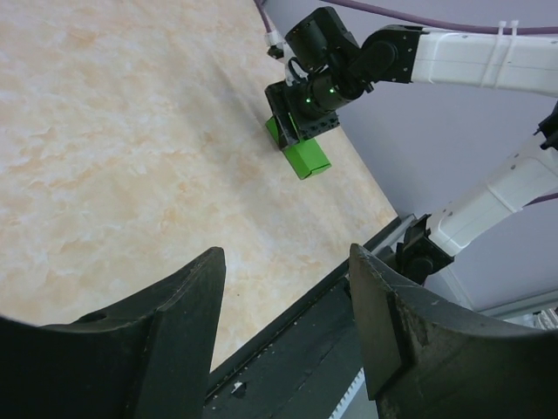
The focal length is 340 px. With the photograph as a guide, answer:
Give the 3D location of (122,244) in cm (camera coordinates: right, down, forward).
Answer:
(-17.0, 3.7, 35.8)

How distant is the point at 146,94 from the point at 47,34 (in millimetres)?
129

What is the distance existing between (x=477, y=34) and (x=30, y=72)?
0.503 metres

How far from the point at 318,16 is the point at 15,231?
0.404 metres

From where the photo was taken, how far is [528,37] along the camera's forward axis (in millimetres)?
354

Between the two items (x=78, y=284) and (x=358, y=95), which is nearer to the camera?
(x=78, y=284)

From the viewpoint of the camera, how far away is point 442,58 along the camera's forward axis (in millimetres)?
384

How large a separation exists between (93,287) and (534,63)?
50.3cm

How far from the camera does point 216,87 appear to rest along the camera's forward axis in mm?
592

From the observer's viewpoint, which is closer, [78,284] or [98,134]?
[78,284]

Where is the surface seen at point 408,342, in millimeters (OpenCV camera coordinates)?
(28, 29, 75)

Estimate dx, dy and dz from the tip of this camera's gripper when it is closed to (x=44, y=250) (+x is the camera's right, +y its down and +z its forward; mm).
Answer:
(-220, 18, 160)

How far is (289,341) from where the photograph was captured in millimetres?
436

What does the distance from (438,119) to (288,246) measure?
19.49 inches

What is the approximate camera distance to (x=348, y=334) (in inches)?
19.87

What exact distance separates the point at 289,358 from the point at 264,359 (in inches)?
1.45

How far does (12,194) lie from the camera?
31.4 cm

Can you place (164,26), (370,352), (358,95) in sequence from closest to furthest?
(370,352) → (358,95) → (164,26)

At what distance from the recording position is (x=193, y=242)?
1.364 ft

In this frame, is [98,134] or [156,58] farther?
[156,58]

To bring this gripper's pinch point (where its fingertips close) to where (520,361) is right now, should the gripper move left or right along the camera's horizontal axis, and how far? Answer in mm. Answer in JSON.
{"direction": "right", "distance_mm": 30}

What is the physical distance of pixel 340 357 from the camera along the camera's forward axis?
474 millimetres

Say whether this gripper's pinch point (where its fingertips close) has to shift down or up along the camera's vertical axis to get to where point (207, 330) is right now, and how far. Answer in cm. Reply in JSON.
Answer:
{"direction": "down", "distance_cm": 2.2}

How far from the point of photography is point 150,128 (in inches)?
17.91

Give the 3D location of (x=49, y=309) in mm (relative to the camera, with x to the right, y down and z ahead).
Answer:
(-202, 86, 291)

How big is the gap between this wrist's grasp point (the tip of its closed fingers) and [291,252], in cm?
37.4

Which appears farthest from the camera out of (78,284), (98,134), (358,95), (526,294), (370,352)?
(526,294)
